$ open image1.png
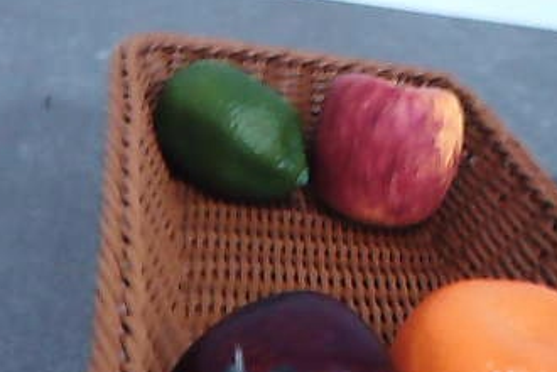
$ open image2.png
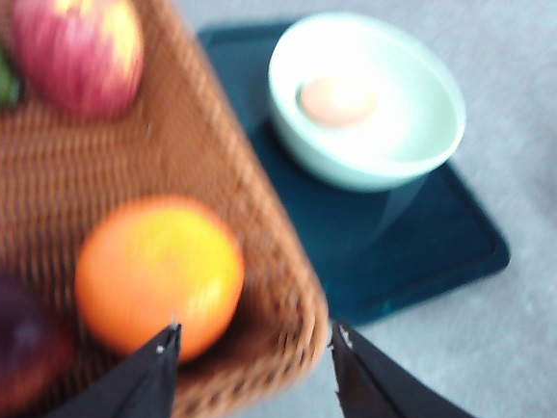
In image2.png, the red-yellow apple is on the left.
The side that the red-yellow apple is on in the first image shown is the right.
